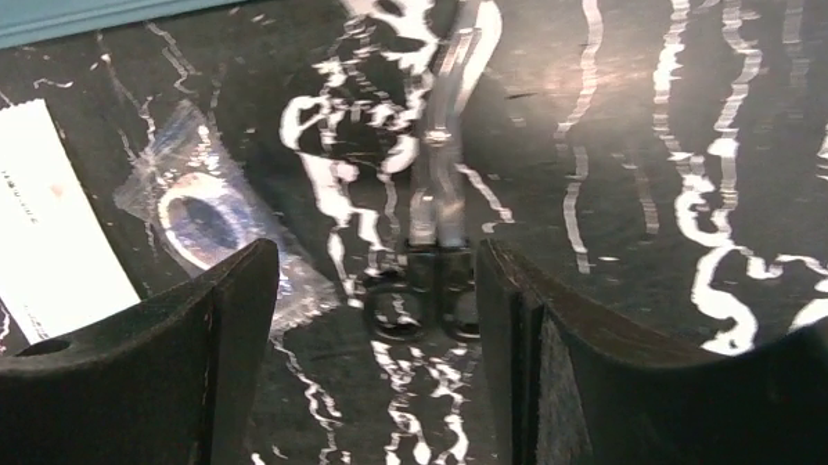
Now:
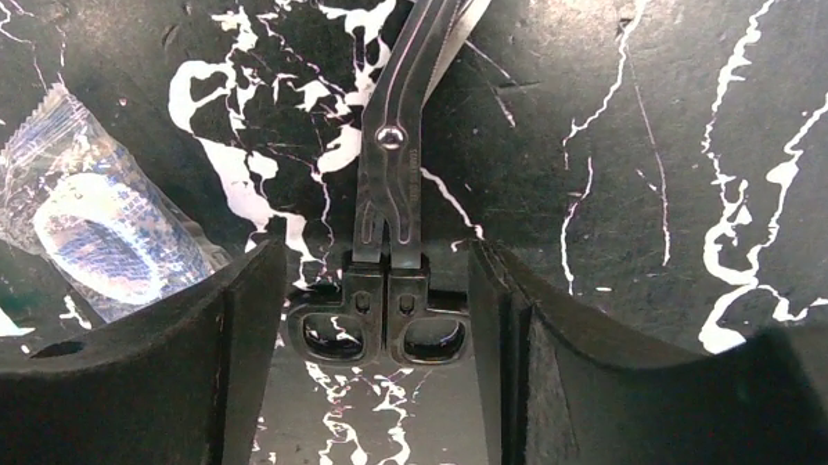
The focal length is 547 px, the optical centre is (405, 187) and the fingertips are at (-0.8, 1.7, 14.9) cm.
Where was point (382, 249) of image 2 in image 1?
[432, 232]
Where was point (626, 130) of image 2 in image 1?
[601, 124]
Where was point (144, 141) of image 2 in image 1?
[263, 159]
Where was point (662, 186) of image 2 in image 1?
[635, 165]
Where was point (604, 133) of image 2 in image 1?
[586, 127]
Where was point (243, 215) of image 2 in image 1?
[329, 213]
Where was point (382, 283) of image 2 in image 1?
[434, 262]
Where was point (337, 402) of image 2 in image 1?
[401, 389]
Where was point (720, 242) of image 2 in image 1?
[694, 209]
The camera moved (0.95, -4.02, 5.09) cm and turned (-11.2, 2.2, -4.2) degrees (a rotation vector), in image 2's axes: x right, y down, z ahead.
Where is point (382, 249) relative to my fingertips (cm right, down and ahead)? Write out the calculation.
Same point in image 1: (432, 232)
Lens distortion: small
Corrected for the turn = (432, 232) rotated by (11.2, -2.2, 4.2) degrees = (412, 126)
Disparity in y = 126 − 249 = -123 px
Pixels from centre = 126 − 187 = -61 px
Depth = (focal length × move down − pixels from centre × move ahead) ÷ disparity = (547 × (-4.02) − (-61) × 5.09) ÷ (-123) = (-2198.94 − (-310.49)) ÷ (-123) = -1888.45 ÷ (-123) = 15.4 cm
Right of the camera = (x − centre x) × depth ÷ focal length = (382 − 405) × 15.4 ÷ 547 = -0.6 cm
Down from the camera = (y − centre y) × depth ÷ focal length = (249 − 187) × 15.4 ÷ 547 = 1.7 cm
Offset = (right, down, depth) − fingertips = (-0.6, 1.7, 15.4) − (-0.8, 1.7, 14.9) = (0.2, 0.0, 0.5) cm
Would closing now pinch that exact spot? yes
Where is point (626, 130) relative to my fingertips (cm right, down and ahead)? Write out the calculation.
Same point in image 1: (601, 124)
Lens distortion: small
Corrected for the turn = (601, 124) rotated by (11.2, -2.2, 4.2) degrees = (593, 28)
Disparity in y = 28 − 130 = -102 px
Pixels from centre = 28 − 187 = -159 px
Depth = (focal length × move down − pixels from centre × move ahead) ÷ disparity = (547 × (-4.02) − (-159) × 5.09) ÷ (-102) = (-2198.94 − (-809.31)) ÷ (-102) = -1389.63 ÷ (-102) = 13.6 cm
Right of the camera = (x − centre x) × depth ÷ focal length = (626 − 405) × 13.6 ÷ 547 = 5.5 cm
Down from the camera = (y − centre y) × depth ÷ focal length = (130 − 187) × 13.6 ÷ 547 = -1.4 cm
Offset = (right, down, depth) − fingertips = (5.5, -1.4, 13.6) − (-0.8, 1.7, 14.9) = (6.3, -3.1, -1.3) cm
Would closing now pinch that exact spot? no
